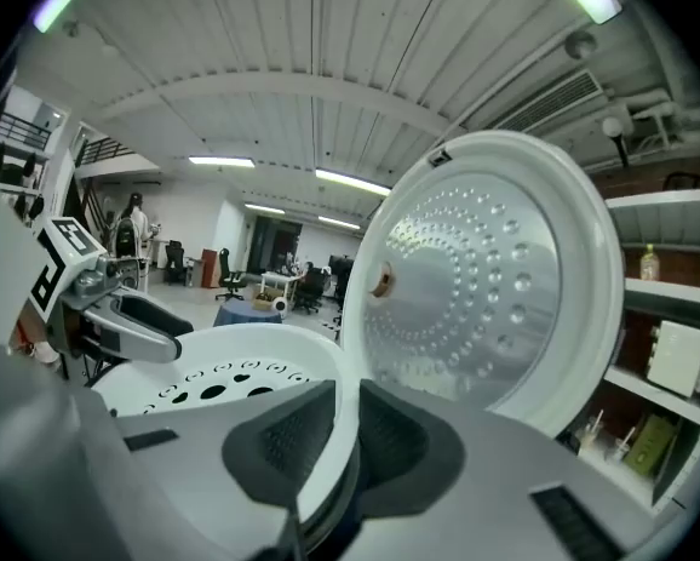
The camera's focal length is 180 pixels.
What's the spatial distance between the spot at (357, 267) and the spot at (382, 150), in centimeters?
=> 266 cm
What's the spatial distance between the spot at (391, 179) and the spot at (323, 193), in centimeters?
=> 179 cm
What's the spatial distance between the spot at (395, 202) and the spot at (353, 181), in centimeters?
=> 268 cm
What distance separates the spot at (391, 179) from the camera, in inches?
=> 115 in
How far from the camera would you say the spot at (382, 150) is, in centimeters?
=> 222 cm
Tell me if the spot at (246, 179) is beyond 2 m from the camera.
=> yes
